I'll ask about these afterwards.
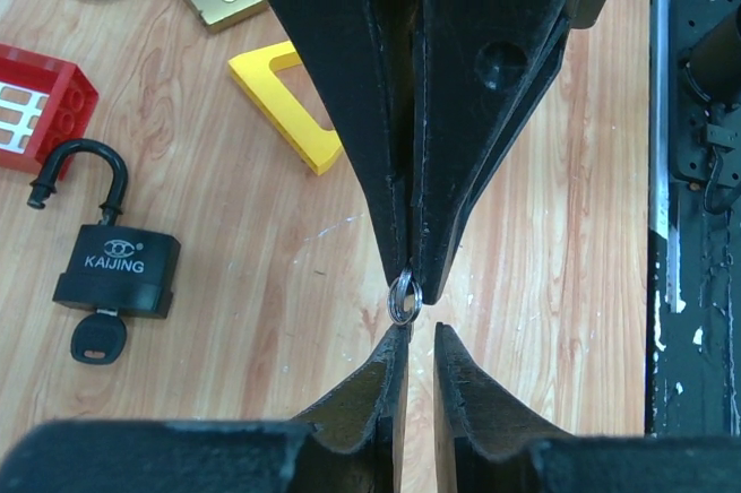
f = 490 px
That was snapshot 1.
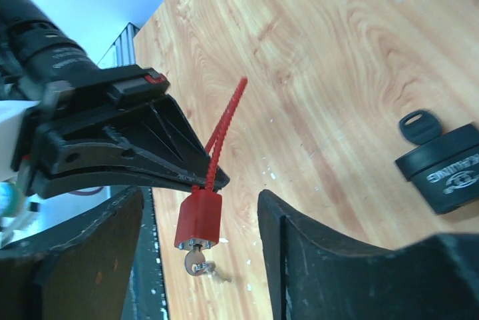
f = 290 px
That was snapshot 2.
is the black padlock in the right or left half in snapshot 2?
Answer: right
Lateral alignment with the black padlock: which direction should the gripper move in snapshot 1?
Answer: left
